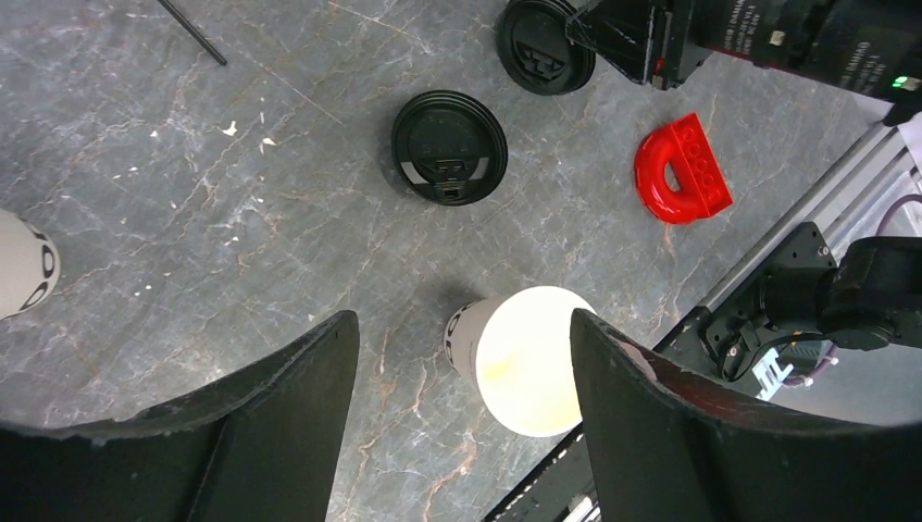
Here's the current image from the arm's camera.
Need depth of the black lid at pixel (446, 135) from the camera. Give it in cm.
~37.2 cm.
Exceeds 7.2 cm in width: the black lid at pixel (446, 135)?
Yes.
distance from camera to the cup at pixel (507, 332) in cm?
~27.1 cm.
